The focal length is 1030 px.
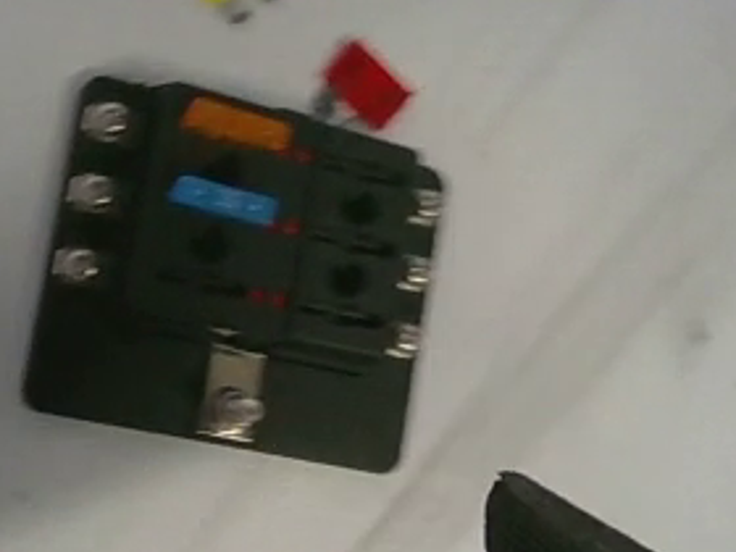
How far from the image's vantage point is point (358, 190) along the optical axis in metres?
0.22

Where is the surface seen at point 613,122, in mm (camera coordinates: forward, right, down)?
(271, 60, -38)

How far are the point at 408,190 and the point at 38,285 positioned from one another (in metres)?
0.08

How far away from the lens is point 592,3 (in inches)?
10.69

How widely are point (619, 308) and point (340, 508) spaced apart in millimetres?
89

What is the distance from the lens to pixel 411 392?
0.23 metres

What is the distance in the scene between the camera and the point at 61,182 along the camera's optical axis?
20.8 centimetres

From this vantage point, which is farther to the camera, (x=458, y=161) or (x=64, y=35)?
(x=458, y=161)

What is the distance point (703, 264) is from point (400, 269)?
0.325ft

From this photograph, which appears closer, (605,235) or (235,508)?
(235,508)

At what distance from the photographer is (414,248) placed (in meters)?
0.24

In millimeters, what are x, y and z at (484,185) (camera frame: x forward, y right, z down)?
(253, 27, -21)

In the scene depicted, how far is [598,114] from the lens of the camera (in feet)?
0.88

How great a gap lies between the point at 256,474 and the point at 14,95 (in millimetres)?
95

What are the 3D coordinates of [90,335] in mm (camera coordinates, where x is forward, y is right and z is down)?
(203, -56, 12)

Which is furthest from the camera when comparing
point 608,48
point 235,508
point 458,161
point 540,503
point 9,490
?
point 608,48

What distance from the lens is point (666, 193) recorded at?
27.6cm

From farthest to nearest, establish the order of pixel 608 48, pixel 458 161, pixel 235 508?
pixel 608 48 → pixel 458 161 → pixel 235 508

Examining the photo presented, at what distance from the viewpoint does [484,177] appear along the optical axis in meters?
0.25

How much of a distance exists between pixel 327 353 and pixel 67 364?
5.4 cm

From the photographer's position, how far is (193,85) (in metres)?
0.20

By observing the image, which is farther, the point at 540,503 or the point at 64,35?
the point at 64,35
